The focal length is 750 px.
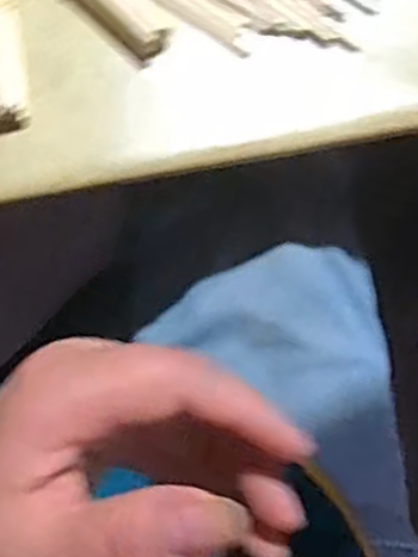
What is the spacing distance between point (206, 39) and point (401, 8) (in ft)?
0.371

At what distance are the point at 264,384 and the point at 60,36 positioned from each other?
0.801ft

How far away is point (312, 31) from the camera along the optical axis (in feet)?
1.372

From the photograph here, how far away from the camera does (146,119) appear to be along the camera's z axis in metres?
0.410

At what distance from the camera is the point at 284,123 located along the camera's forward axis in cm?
41.5

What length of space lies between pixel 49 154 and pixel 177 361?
0.204m

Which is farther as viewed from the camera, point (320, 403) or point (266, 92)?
point (320, 403)

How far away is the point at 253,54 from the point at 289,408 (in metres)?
0.215

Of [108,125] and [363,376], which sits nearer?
[108,125]

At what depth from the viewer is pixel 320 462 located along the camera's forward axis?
484 mm

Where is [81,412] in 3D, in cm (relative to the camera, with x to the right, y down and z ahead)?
(-3.9, 4.0, 23.5)

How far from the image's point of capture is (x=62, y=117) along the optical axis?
40.6cm

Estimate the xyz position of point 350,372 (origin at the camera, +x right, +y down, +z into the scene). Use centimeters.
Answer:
(8.7, 5.7, 49.9)

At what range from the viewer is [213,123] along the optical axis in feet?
1.354

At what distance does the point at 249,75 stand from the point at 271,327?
0.516 ft

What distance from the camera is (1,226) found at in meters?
1.030

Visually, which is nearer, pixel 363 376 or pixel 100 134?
pixel 100 134

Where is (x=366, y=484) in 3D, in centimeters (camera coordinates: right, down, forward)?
(9.5, 12.4, 50.2)

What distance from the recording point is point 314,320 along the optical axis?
0.484 metres

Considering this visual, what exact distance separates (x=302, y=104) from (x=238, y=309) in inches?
5.40

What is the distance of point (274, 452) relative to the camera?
247 millimetres
